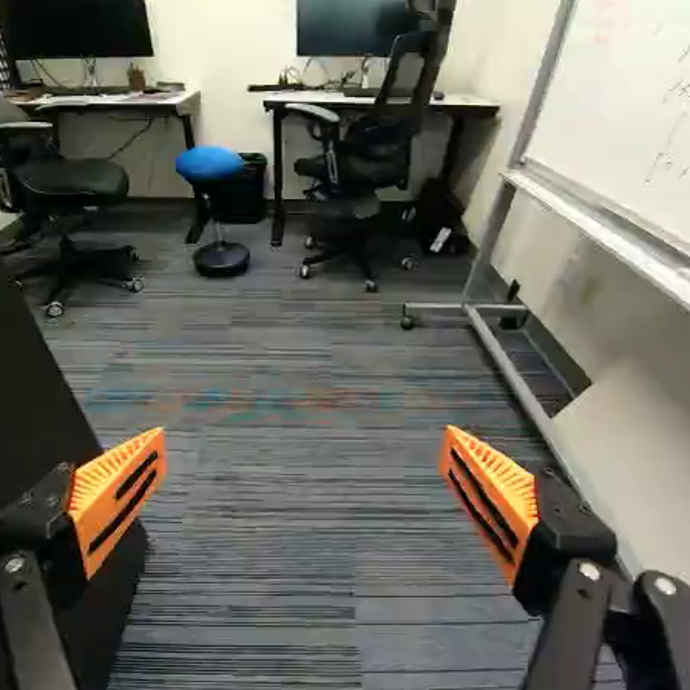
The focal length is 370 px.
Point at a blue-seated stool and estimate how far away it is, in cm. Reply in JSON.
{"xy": [207, 167], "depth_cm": 167.9}
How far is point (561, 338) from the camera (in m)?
1.460
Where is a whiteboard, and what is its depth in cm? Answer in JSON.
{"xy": [656, 121], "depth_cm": 75.5}
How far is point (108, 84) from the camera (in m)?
2.294
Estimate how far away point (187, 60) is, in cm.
222.3
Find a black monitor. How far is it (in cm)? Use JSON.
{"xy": [56, 14], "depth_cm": 192.4}
